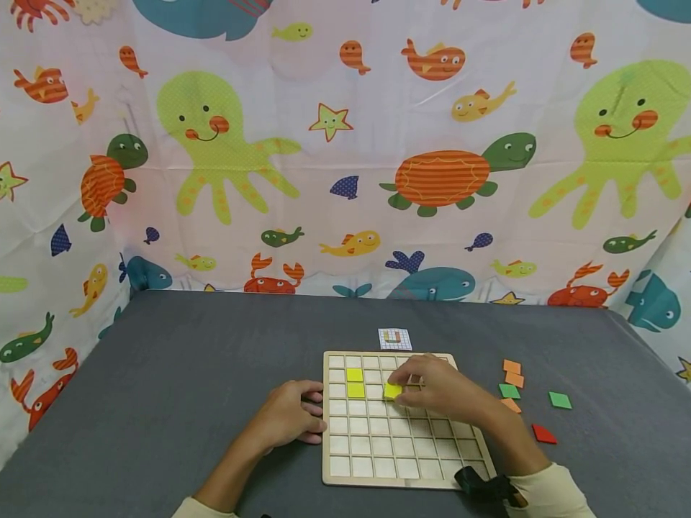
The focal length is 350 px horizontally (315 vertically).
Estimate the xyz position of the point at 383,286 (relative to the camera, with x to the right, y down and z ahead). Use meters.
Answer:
(0.077, 0.063, 0.739)

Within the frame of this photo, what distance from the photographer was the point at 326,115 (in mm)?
525

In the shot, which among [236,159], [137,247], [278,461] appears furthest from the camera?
[137,247]

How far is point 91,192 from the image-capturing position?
536mm

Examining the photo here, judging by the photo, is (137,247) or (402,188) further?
(137,247)

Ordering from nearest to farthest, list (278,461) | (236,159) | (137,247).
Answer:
(278,461), (236,159), (137,247)

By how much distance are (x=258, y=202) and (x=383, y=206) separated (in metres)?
0.223

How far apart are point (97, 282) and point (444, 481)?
2.089ft

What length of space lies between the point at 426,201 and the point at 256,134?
310 millimetres

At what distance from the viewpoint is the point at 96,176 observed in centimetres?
54.7

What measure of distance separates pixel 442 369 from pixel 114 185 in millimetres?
650

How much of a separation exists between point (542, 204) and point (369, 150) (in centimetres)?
30.9

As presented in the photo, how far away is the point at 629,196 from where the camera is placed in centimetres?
61.6

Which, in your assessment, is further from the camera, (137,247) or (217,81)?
(137,247)

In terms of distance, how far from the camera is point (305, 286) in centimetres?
73.9

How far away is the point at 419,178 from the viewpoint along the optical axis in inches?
23.45

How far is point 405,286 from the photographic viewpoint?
74.1 cm

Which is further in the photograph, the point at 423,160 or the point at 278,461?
the point at 423,160

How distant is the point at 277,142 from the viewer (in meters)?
0.553

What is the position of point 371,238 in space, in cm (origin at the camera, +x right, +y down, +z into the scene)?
(4.8, -4.3, 66.8)

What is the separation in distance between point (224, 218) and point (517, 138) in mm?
505

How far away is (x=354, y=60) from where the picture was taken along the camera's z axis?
19.02 inches

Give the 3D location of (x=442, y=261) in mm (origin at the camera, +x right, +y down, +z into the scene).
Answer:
(186, 5, 701)
